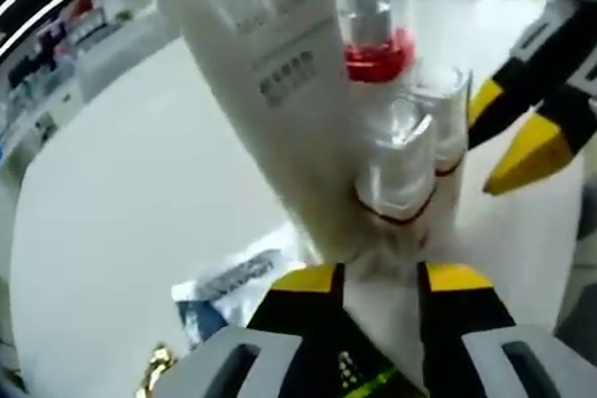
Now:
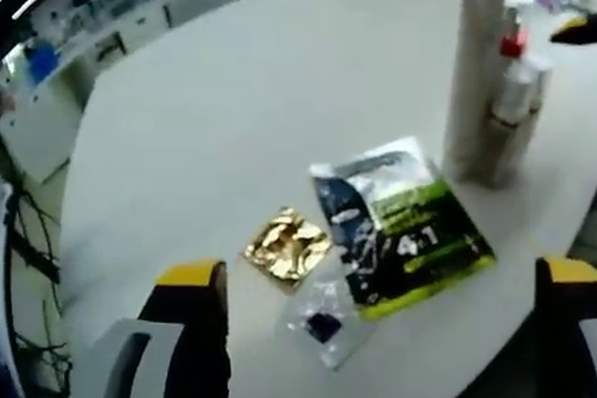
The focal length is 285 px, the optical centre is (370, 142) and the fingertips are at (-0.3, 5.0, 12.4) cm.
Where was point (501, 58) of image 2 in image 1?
[354, 90]
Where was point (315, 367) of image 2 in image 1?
out of view
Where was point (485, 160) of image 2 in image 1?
[382, 257]
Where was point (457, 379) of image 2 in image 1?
out of view
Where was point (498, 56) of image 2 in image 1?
[349, 90]
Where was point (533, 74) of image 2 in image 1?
[422, 118]
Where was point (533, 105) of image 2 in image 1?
[440, 164]
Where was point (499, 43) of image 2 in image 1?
[345, 64]
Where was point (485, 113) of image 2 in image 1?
[348, 199]
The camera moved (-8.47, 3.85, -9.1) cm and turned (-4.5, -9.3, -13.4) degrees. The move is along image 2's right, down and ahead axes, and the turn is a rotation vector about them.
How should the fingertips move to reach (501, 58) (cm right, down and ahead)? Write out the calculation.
Match in image 1: (354, 90)
Lens distortion: too large to triangulate
Depth: about 19.8 cm
Right of the camera: about 10.1 cm
Down from the camera: about -6.5 cm
Offset = (right, down, depth) - fingertips = (10.1, -6.5, 19.8) - (-0.3, 5.0, 12.4) = (10.4, -11.5, 7.4) cm
Between the fingers? no
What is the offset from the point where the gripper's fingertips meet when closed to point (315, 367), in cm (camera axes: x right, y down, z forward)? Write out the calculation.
Match in image 1: out of view, so can't triangulate
Depth: about 15.1 cm
Right of the camera: about -3.9 cm
Down from the camera: about 15.8 cm
Offset = (right, down, depth) - fingertips = (-3.9, 15.8, 15.1) - (-0.3, 5.0, 12.4) = (-3.6, 10.8, 2.7) cm
Between the fingers? no
